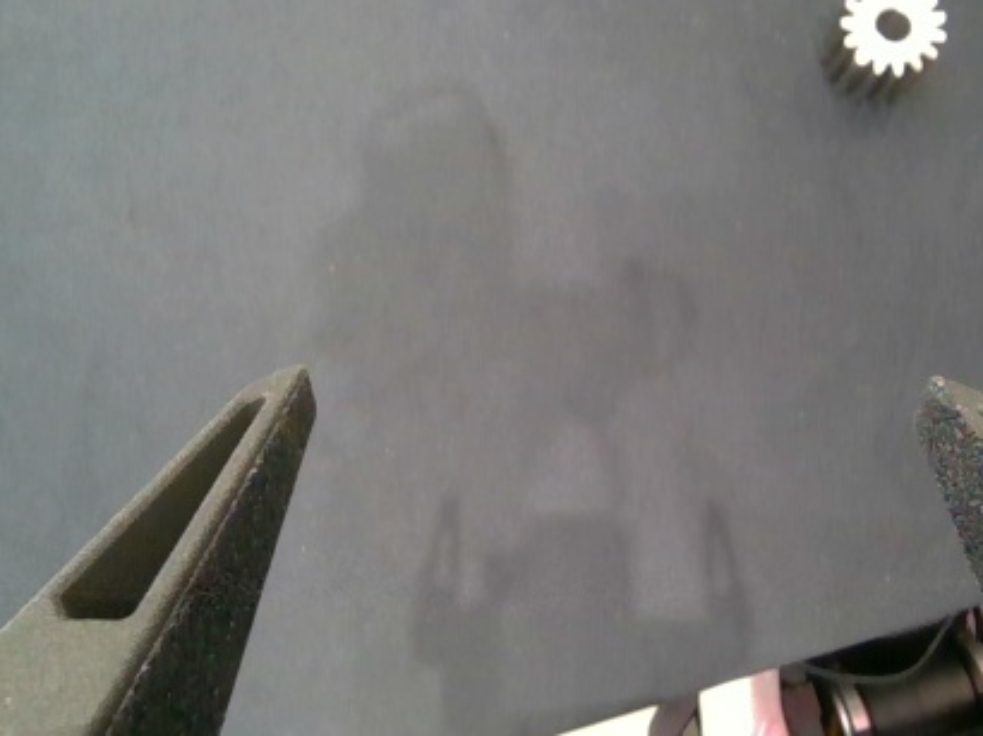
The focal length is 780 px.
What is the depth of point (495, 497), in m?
0.324
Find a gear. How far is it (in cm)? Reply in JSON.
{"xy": [890, 34], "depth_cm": 32.4}
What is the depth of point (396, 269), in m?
0.332
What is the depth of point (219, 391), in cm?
32.7
